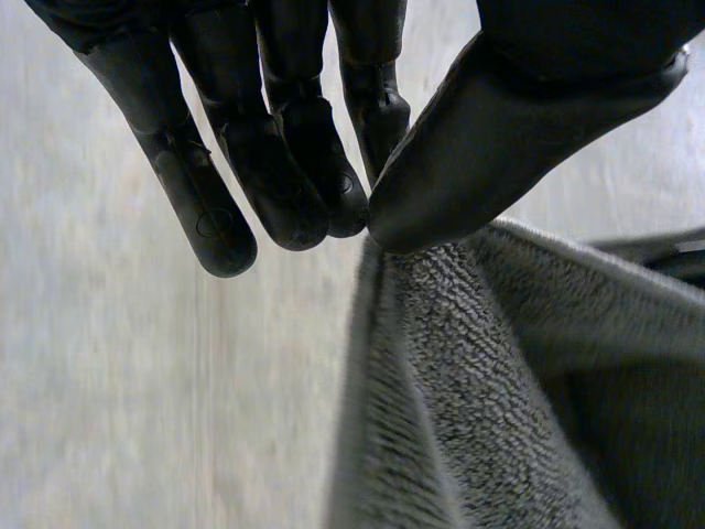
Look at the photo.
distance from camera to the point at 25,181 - 538 millimeters.
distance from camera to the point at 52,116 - 564 millimeters.
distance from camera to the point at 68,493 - 514 millimeters.
